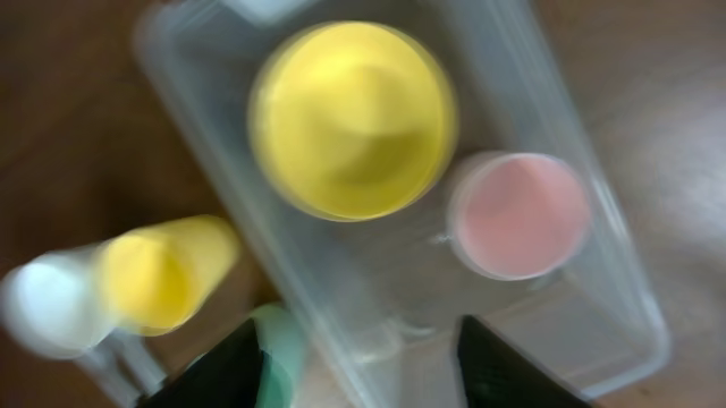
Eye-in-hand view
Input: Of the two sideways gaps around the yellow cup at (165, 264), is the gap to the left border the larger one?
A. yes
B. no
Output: B. no
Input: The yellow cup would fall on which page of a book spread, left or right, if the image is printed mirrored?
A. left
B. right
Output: B. right
